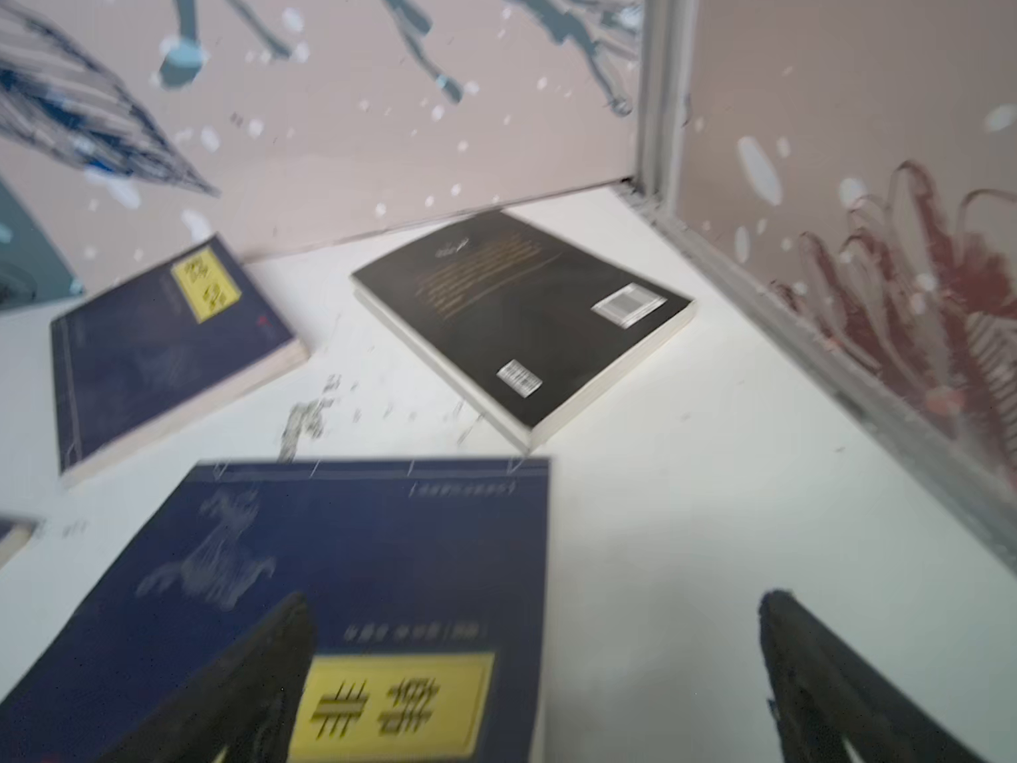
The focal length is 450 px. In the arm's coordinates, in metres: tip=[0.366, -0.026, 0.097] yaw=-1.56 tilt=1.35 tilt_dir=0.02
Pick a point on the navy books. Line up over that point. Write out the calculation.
Navy books: pixel (354, 551)
Where the gripper would land: (554, 734)
Gap right in the image ~ -0.082 m
Gap up in the image ~ 0.055 m
Image right, in the arm's axes = (cos(yaw), sin(yaw)) = (cos(-1.56), sin(-1.56)) = (0.011, -1.000)
Image up, in the arm's axes = (-sin(yaw), cos(yaw)) = (1.000, 0.011)
Move = gap right * image right + gap up * image up = -0.082 * (0.011, -1.000) + 0.055 * (1.000, 0.011) = (0.054, 0.083) m
Goal = tip + move = (0.366, -0.026) + (0.054, 0.083) = (0.420, 0.057) m
Distance to move = sqrt(0.054**2 + 0.083**2) = 0.099 m
Already lined up (within 0.02 m)? 0.099 >= 0.02, so no
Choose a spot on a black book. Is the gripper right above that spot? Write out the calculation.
Black book: pixel (527, 312)
Where the gripper would land: (554, 734)
Gap right in the image ~ -0.013 m
Gap up in the image ~ 0.203 m
Image right, in the arm's axes = (cos(yaw), sin(yaw)) = (cos(-1.56), sin(-1.56)) = (0.011, -1.000)
Image up, in the arm's axes = (-sin(yaw), cos(yaw)) = (1.000, 0.011)
Move = gap right * image right + gap up * image up = -0.013 * (0.011, -1.000) + 0.203 * (1.000, 0.011) = (0.203, 0.015) m
Goal = tip + move = (0.366, -0.026) + (0.203, 0.015) = (0.569, -0.011) m
Distance to move = sqrt(0.203**2 + 0.015**2) = 0.204 m
Lined up (within 0.02 m)? 0.204 >= 0.02, so no
